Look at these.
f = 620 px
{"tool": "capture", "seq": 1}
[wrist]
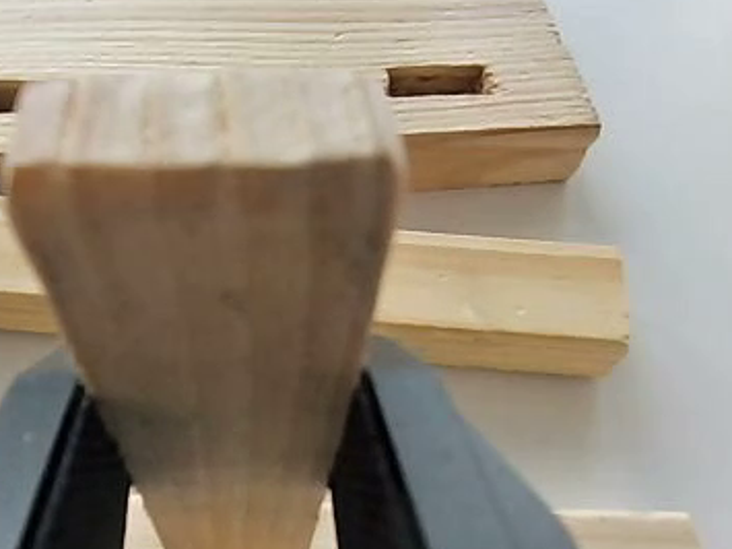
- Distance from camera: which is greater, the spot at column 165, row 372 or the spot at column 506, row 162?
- the spot at column 506, row 162
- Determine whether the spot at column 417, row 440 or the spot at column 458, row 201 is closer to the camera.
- the spot at column 417, row 440
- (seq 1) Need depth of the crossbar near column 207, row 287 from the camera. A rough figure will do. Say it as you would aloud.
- six centimetres
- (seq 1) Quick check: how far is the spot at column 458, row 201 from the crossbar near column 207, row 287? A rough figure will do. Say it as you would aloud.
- seventeen centimetres
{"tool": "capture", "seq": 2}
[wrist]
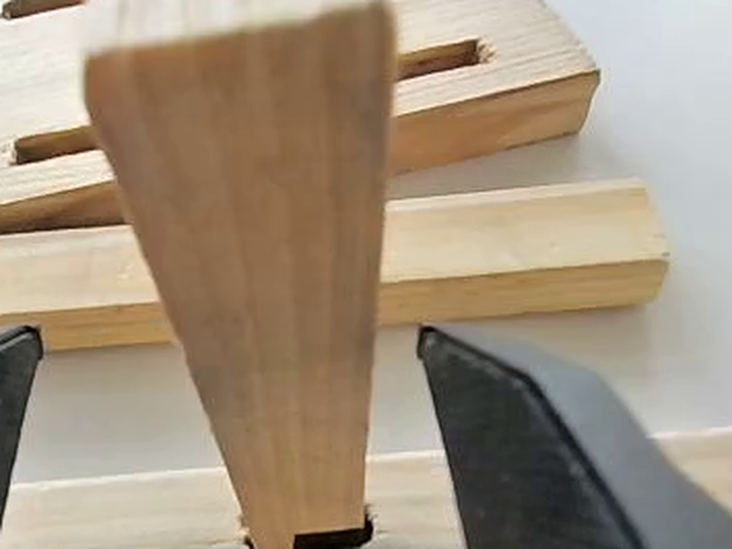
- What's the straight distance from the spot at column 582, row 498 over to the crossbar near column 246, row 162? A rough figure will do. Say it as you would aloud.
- four centimetres
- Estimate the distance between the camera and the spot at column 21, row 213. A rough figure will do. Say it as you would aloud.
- eighteen centimetres
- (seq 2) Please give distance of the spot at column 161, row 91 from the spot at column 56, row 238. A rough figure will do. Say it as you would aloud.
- fifteen centimetres
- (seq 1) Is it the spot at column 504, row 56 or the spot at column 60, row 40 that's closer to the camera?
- the spot at column 60, row 40
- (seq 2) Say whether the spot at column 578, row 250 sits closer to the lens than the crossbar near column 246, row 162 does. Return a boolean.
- false
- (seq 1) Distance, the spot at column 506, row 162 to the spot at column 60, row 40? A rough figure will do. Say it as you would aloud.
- fifteen centimetres
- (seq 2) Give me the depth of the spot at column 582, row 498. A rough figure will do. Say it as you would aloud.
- six centimetres
